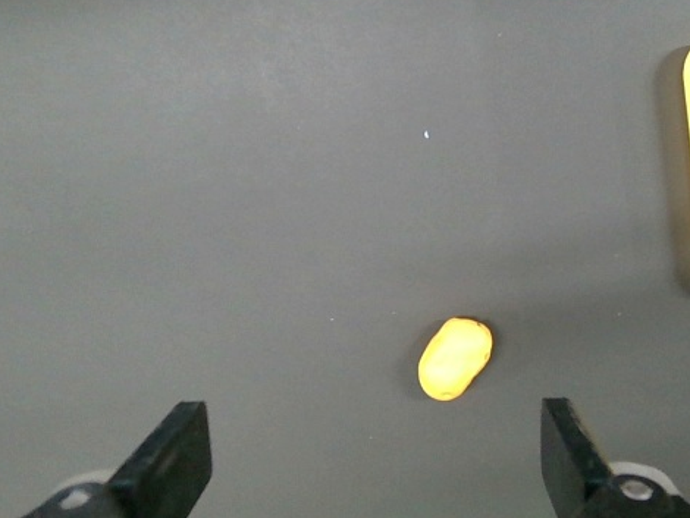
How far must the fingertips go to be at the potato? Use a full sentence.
The distance separating the potato from the fingertips is 42.4 cm.
